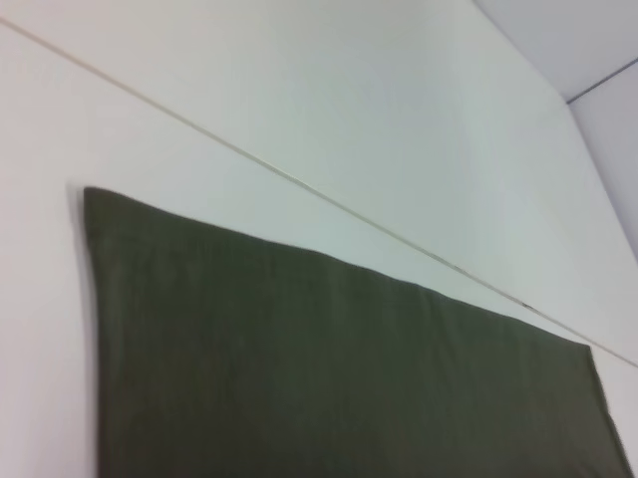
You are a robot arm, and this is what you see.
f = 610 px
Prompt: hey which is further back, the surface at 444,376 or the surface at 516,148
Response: The surface at 516,148

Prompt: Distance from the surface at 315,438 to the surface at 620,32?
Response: 98.6 cm

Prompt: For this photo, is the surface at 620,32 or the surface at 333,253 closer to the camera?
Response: The surface at 333,253

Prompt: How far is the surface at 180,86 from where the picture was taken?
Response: 34.2 cm

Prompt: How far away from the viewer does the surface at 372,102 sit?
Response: 51.6 cm

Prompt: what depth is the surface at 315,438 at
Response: 28.8 cm

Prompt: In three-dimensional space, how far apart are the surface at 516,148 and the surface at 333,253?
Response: 47.3 cm

